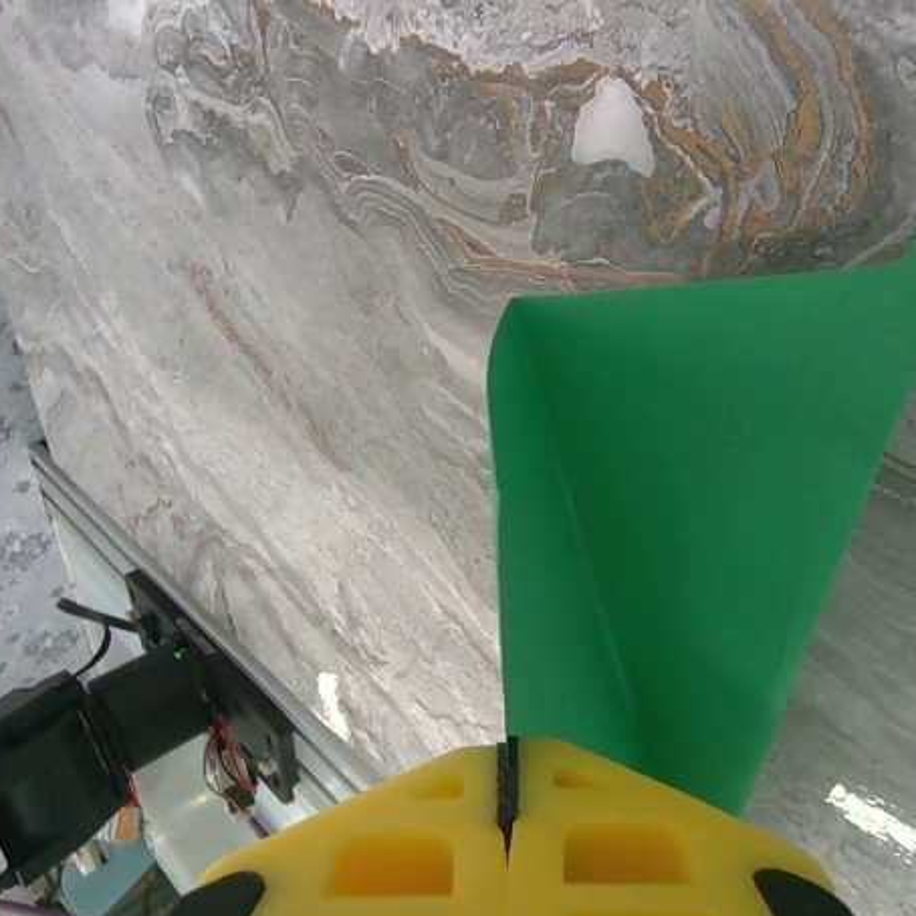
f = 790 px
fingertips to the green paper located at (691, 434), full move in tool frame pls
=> 39 mm right; 12 mm up; 81 mm forward.
